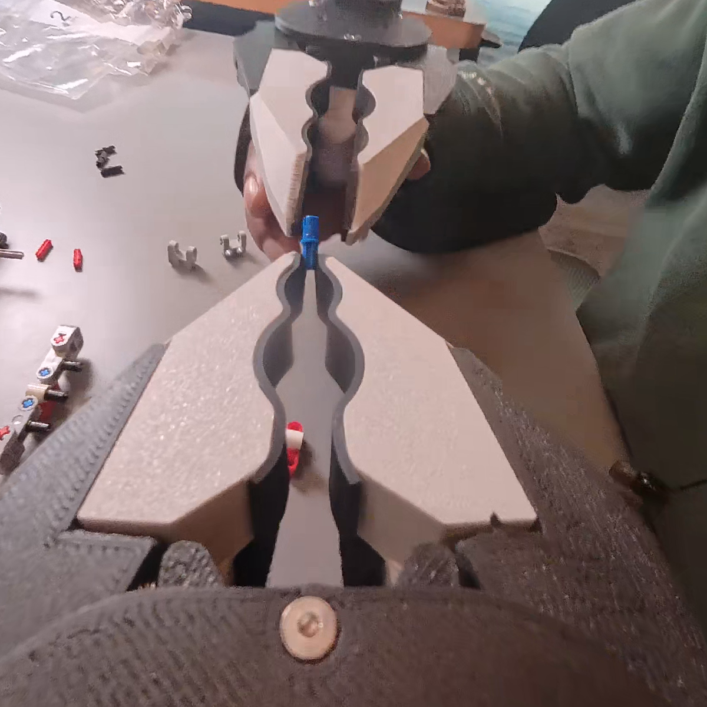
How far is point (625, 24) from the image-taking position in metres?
0.327

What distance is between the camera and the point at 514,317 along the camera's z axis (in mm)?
320

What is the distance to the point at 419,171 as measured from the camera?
225 mm

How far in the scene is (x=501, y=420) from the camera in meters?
0.084

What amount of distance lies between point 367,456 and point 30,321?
0.787 ft

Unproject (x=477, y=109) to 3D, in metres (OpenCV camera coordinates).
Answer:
(0.085, -0.171, 0.322)

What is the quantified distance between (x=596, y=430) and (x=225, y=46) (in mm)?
584

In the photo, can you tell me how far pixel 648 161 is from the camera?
1.158ft

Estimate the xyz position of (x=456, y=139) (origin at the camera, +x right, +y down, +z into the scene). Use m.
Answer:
(0.070, -0.150, 0.321)

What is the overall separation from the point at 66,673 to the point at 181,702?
0.012 meters

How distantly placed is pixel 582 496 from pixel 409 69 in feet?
0.606

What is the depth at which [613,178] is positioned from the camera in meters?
0.385

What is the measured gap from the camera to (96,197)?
31.2 centimetres

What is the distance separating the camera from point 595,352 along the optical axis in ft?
1.028

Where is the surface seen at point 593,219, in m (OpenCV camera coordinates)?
(0.947, -0.551, 1.935)

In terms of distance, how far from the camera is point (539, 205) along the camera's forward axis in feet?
1.276
